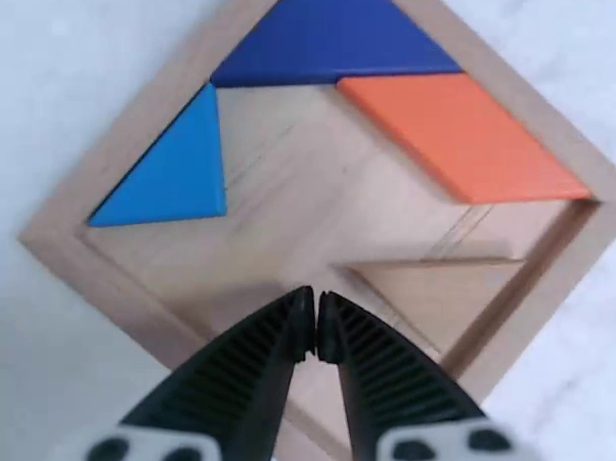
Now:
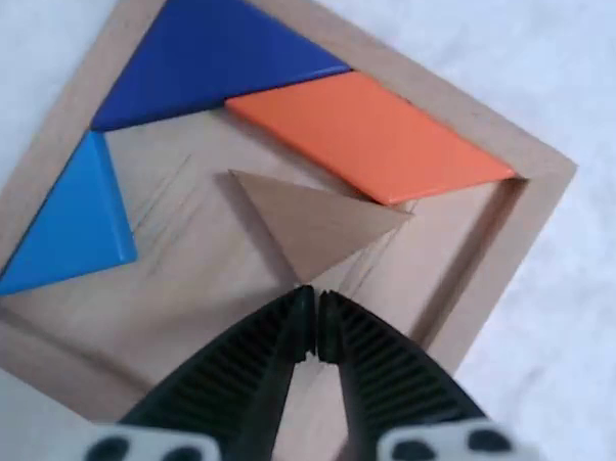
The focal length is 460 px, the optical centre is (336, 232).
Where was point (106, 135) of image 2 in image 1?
[218, 92]
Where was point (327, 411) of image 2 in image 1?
hidden
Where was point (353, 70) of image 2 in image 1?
[463, 72]
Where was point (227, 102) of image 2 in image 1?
[342, 81]
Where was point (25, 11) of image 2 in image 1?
out of view
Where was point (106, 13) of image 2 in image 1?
out of view
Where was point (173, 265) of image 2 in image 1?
[259, 226]
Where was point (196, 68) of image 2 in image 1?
[318, 45]
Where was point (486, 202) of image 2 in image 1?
[557, 217]
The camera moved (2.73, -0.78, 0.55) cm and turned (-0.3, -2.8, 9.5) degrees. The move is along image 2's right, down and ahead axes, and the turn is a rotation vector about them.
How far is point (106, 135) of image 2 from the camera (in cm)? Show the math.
Same point in image 1: (218, 92)
Lens distortion: small
Corrected for the turn = (218, 92) rotated by (0.3, 2.8, -9.5) degrees = (220, 110)
Disparity in x = 220 - 106 = 114 px
Pixels from centre = 220 - 336 = -116 px
Depth = (focal length * move right - pixels from centre * move ahead) / disparity = (460 * 2.73 - (-116) * 0.55) / 114 = (1255.8 - (-63.8)) / 114 = 1319.6 / 114 = 11.6 cm
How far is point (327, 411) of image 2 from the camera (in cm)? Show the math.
Same point in image 1: hidden, so can't triangulate
Depth by eye: about 12.1 cm
